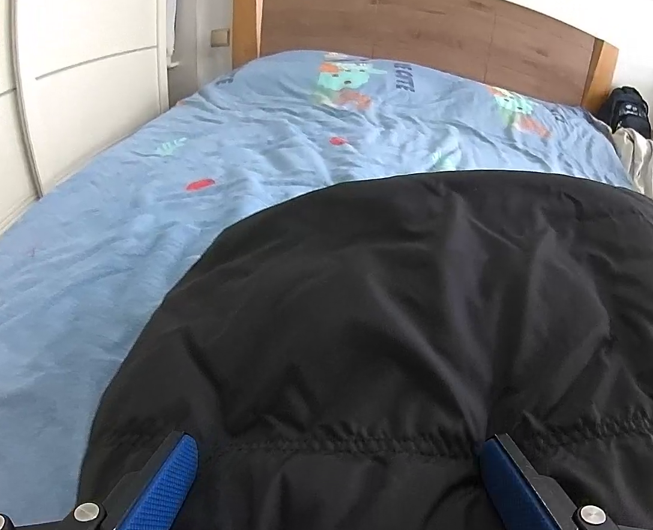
Q: What's the camera's distance to the spot at pixel 240,479?
A: 3.8 inches
Q: Which is nearer in depth, the spot at pixel 536,455 or the spot at pixel 150,362?
A: the spot at pixel 536,455
Q: the depth at the spot at pixel 361,367?
A: 4.7 inches
Q: What is the direct line distance between the spot at pixel 150,362 and the spot at pixel 361,367?
A: 3.6 inches
Q: How much distance separates the camera from the spot at pixel 188,217?
A: 16.6 inches
Q: Give me the range from the camera to the spot at pixel 188,529.
A: 3.3 inches
